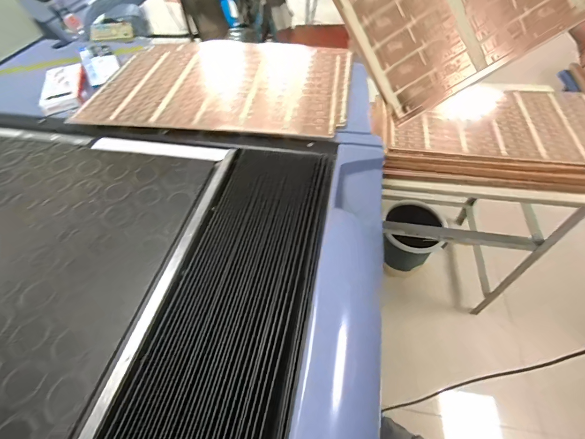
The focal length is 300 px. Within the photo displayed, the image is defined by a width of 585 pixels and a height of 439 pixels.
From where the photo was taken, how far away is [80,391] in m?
0.312

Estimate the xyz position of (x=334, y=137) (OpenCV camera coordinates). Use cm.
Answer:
(7.5, -14.5, 53.4)

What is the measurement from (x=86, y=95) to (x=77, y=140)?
0.178 m

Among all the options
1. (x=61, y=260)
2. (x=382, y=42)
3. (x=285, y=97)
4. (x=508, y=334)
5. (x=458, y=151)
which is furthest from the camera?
(x=508, y=334)

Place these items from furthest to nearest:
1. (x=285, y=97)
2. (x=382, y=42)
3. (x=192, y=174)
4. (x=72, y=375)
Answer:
(x=285, y=97)
(x=192, y=174)
(x=72, y=375)
(x=382, y=42)

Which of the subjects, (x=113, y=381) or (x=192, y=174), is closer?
(x=113, y=381)

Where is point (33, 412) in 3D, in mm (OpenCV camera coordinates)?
(-256, 191, 298)

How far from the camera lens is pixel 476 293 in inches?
48.22

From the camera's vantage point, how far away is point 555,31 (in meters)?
0.272

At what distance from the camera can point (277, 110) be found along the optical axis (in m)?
0.573

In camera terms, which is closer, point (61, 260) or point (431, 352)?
point (61, 260)

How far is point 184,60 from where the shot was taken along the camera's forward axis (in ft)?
2.354

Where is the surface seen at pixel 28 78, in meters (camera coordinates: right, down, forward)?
(-0.635, -0.340, 0.728)

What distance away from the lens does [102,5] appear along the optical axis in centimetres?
142.1

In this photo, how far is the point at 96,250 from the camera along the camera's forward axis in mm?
417

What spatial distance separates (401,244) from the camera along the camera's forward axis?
1.184 meters

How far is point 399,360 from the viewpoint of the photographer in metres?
1.273

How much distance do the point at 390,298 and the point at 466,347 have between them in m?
0.353

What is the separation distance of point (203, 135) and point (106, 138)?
0.191m

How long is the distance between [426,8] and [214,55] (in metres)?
0.568

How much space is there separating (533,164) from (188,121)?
75.2 centimetres

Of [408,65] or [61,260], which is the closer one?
[408,65]

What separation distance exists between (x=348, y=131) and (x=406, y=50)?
0.812 ft
